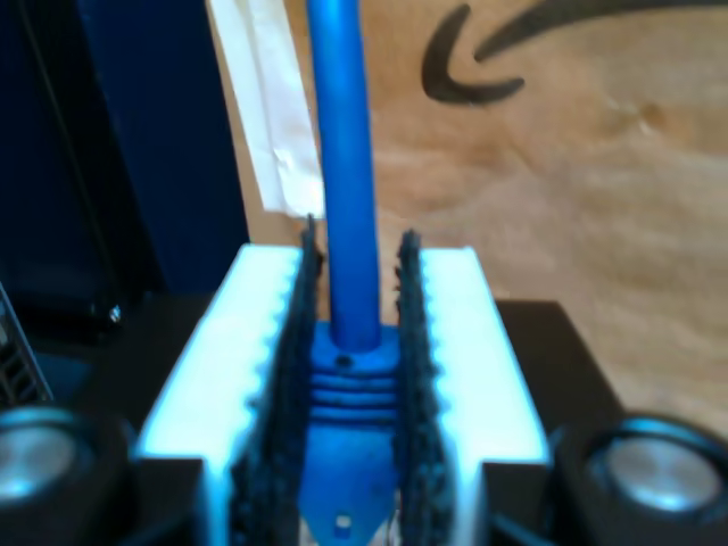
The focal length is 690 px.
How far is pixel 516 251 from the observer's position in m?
0.420

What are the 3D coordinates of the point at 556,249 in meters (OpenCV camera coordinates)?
(0.109, -0.012, 0.409)

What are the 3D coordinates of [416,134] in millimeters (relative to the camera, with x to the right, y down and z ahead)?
(26, -80, 408)

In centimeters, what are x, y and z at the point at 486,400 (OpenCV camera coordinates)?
(1.2, 1.4, 7.4)

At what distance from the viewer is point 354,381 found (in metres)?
0.106

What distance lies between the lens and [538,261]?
417 mm

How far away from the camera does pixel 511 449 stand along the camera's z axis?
2.66 inches

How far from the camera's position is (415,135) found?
409mm

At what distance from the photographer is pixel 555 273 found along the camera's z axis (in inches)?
16.43

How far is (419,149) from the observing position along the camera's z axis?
1.353 feet

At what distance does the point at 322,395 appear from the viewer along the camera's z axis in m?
0.105

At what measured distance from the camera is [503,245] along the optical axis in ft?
1.382
